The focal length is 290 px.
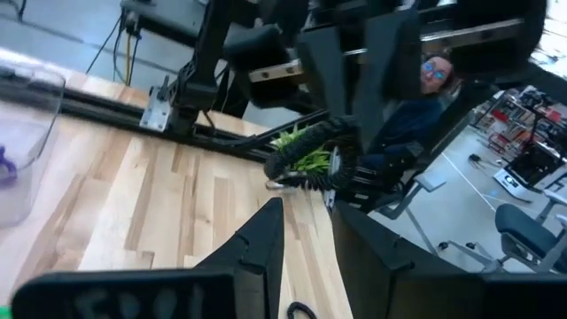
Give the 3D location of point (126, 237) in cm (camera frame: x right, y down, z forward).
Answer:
(-24.0, 11.2, 42.7)

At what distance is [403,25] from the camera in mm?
152

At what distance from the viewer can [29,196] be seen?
0.41 m

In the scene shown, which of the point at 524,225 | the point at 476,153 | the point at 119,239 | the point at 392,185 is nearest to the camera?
the point at 119,239

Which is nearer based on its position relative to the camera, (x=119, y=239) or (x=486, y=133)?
(x=119, y=239)

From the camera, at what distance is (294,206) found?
2.124 ft

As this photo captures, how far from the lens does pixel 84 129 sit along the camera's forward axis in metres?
0.55

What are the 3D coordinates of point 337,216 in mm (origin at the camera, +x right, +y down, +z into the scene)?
(17, 18, 96)

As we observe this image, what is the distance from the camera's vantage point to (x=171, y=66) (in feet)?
8.92

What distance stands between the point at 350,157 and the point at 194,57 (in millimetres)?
487

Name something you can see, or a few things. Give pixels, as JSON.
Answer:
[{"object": "coil", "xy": [305, 167]}]

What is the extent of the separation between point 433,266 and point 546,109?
5.43 m

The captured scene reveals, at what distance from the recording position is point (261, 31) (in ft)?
0.64

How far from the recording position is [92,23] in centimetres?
268.1

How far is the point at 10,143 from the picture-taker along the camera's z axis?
1.511ft

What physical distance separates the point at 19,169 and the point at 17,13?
2822mm

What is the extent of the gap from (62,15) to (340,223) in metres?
3.45

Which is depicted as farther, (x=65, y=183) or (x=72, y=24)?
(x=72, y=24)
